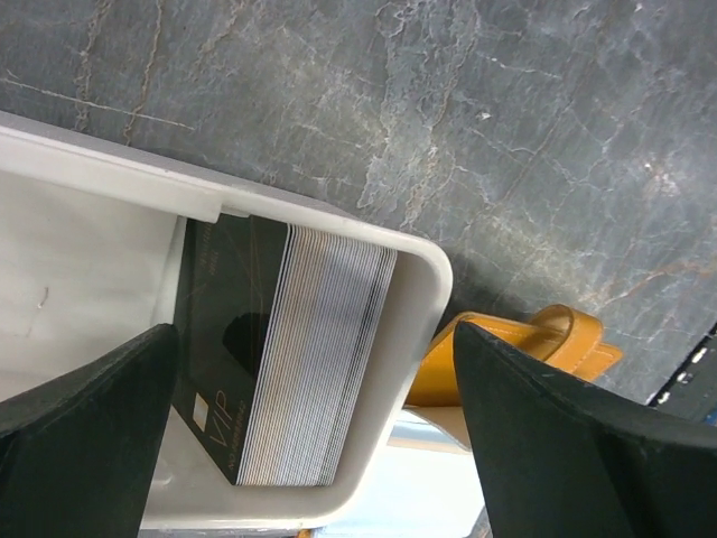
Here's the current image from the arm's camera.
Let me know the depth of the cards at (x=291, y=353). Give it in cm. Leave out the unit. 13.3
Let me know the depth of the surface at (x=208, y=381). Give it in cm. Leave out the unit. 15.0
Let me know the depth of the surface at (x=271, y=492). Give it in cm. Leave out the unit. 14.7
Let me know the depth of the surface at (x=491, y=461). Give it in cm. Leave out the unit. 11.9
Let me know the depth of the surface at (x=173, y=31). Give it in cm. Leave out the unit. 14.0
